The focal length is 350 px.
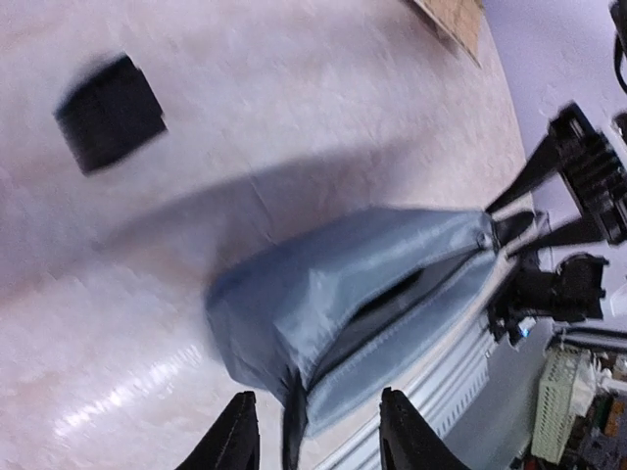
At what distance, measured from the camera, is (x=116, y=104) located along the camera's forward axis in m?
0.152

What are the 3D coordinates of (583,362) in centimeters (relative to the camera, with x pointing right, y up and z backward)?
(62.1, -29.3, -59.2)

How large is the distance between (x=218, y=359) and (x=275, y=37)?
8.92 inches

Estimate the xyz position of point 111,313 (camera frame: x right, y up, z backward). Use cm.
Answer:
(-11.3, -4.4, -16.7)

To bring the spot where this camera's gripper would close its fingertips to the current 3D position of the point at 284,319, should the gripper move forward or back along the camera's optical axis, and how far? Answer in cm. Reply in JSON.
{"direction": "forward", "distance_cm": 4.9}

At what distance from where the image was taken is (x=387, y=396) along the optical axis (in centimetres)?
8.8

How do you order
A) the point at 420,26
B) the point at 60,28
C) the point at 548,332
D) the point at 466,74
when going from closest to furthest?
the point at 60,28
the point at 420,26
the point at 466,74
the point at 548,332

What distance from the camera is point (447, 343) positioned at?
0.358m

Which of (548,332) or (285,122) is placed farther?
(548,332)

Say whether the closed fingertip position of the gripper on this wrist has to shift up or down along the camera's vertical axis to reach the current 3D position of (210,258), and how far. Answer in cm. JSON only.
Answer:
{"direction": "up", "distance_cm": 3.7}

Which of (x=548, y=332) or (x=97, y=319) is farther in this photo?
(x=548, y=332)

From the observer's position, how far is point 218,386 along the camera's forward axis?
205 mm

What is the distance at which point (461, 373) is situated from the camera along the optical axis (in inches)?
14.96

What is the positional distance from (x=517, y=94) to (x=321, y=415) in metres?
0.625

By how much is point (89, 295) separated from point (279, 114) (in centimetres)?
16.7

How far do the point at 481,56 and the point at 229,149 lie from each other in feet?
1.360

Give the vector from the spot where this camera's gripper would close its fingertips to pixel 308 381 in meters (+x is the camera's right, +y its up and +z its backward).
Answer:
(-0.004, -0.011, -0.043)

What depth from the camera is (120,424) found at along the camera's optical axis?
0.166 metres

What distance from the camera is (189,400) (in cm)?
19.3

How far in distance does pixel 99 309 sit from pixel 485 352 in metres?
0.449

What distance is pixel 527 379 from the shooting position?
1.810 feet

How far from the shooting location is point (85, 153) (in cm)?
15.4

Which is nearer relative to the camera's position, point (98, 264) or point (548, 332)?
point (98, 264)

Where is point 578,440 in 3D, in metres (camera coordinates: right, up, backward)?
(2.694, -2.086, -2.360)

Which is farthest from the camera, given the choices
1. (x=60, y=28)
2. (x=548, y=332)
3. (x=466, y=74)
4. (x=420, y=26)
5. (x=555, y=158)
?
(x=548, y=332)

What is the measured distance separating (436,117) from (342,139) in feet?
0.463

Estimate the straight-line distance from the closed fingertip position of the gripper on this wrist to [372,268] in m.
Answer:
0.087
